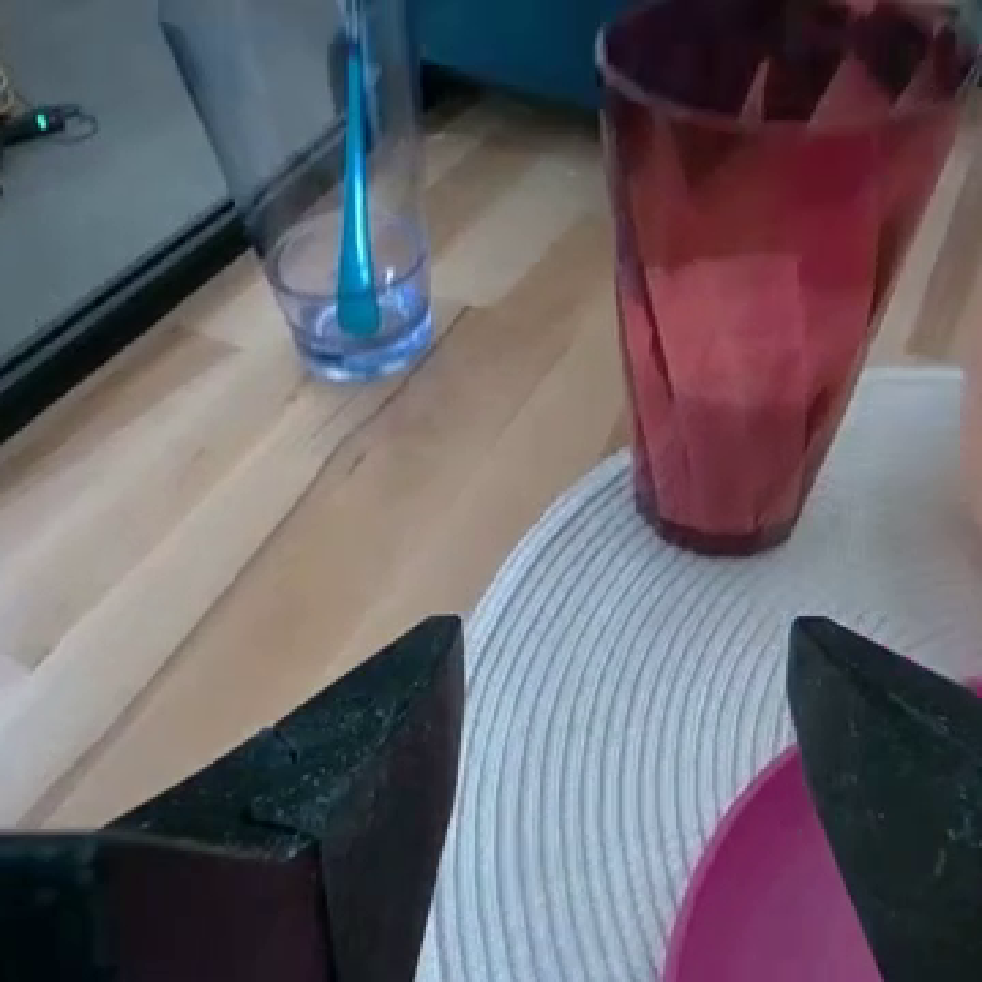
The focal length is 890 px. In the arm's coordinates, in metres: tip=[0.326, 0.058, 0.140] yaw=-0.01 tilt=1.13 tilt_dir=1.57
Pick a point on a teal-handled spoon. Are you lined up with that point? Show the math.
Teal-handled spoon: pixel (353, 189)
Where the gripper would land if lowered vertically: below the image
Gap right in the image ≈ -0.083 m
Gap up in the image ≈ 0.241 m
Image right, in the arm's axes = (cos(yaw), sin(yaw)) = (cos(-0.01), sin(-0.01)) = (1.000, -0.010)
Image up, in the arm's axes = (-sin(yaw), cos(yaw)) = (0.010, 1.000)
Move = gap right × image right + gap up × image up = -0.083 × (1.000, -0.010) + 0.241 × (0.010, 1.000) = (-0.081, 0.242) m
New position = tip + move = (0.326, 0.058) + (-0.081, 0.242) = (0.245, 0.300) m
Distance to move = √((-0.081)² + 0.242²) = 0.255 m
Lined up (within 0.02 m)? 0.255 ≥ 0.02, so no
